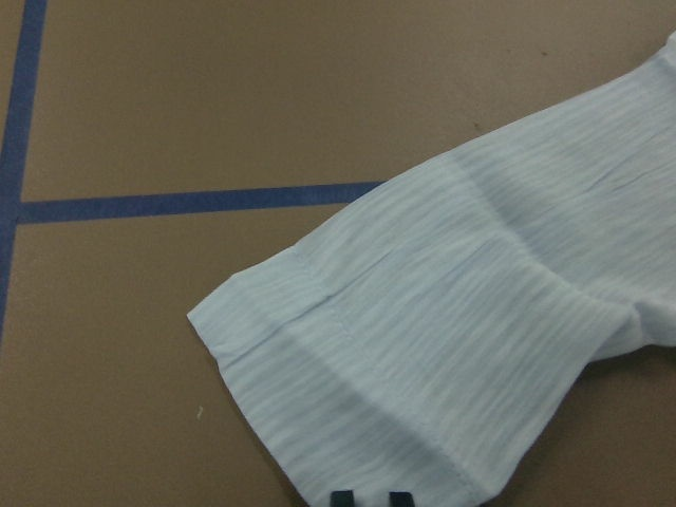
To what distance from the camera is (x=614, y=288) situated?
0.204m

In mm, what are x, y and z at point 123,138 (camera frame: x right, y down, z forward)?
(-93, -51, 211)

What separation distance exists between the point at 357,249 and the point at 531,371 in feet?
0.264

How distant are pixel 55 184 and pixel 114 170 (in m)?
0.023

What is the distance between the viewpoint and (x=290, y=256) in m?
0.196

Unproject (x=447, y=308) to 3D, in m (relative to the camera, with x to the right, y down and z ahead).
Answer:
(0.043, 0.021, 0.192)

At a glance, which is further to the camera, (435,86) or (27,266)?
(435,86)

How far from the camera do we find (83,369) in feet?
0.557

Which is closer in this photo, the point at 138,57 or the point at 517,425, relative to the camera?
the point at 517,425

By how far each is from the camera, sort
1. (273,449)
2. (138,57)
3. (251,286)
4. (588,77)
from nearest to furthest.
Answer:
(273,449) → (251,286) → (138,57) → (588,77)

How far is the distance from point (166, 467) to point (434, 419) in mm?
91

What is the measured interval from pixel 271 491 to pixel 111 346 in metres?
0.075

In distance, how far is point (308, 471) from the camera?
0.164 m

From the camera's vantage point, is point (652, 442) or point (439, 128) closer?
point (652, 442)

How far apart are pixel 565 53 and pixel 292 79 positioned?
0.153 metres

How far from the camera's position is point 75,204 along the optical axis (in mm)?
196

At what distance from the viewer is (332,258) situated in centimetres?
19.7

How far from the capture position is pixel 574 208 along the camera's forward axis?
0.726 ft

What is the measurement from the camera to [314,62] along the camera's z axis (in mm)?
243

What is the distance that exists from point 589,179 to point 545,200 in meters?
0.029

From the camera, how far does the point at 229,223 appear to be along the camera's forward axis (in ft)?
0.658

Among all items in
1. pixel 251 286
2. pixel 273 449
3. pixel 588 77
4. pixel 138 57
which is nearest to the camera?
pixel 273 449

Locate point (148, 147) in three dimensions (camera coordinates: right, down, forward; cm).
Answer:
(-8.2, -4.7, 21.1)
